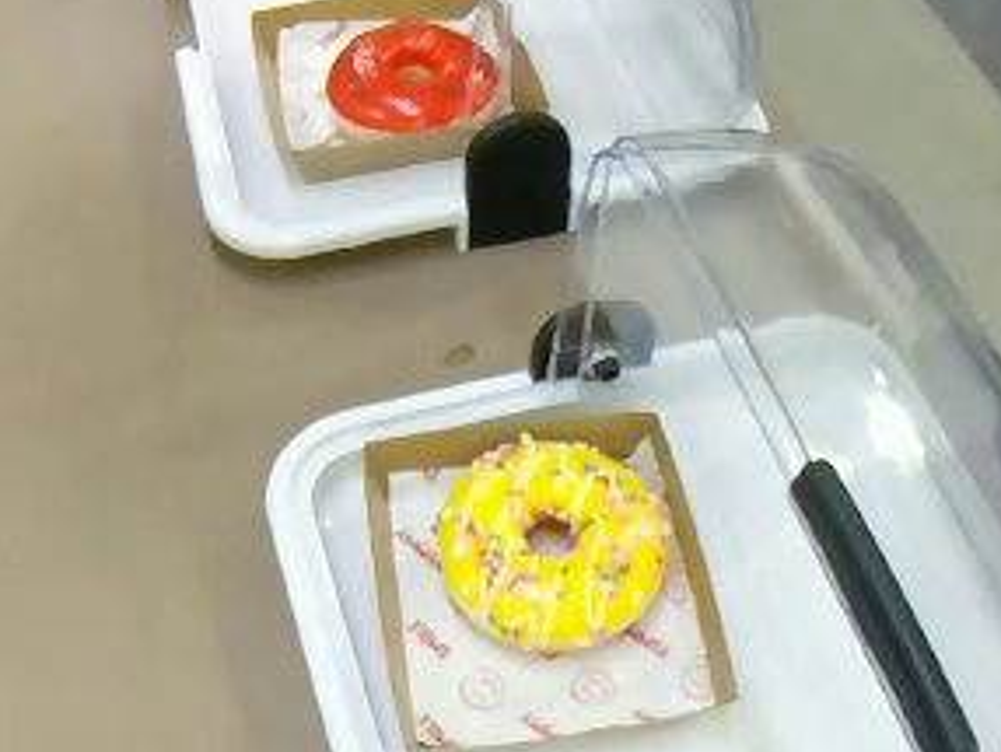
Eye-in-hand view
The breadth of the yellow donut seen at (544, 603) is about 4 in.
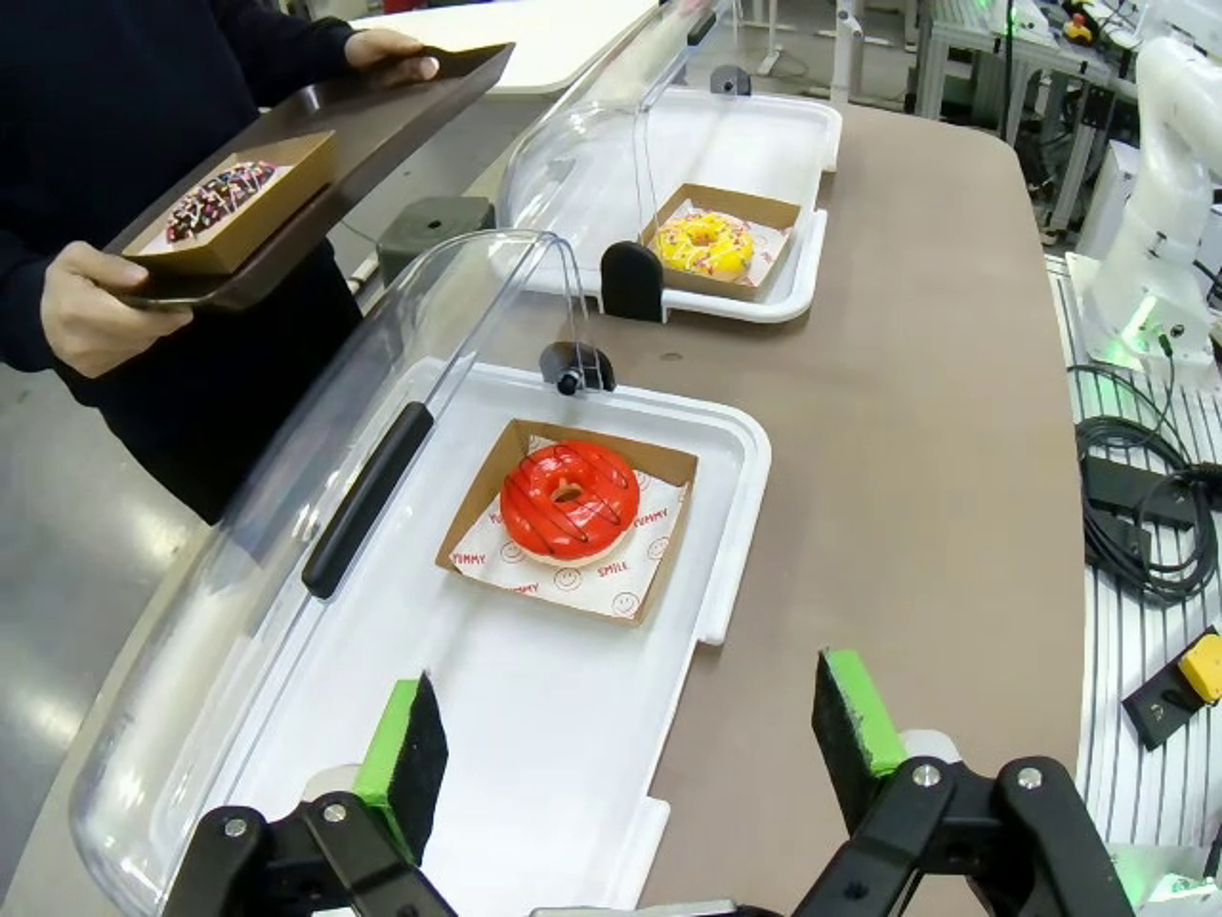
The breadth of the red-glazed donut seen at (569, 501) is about 4 in.
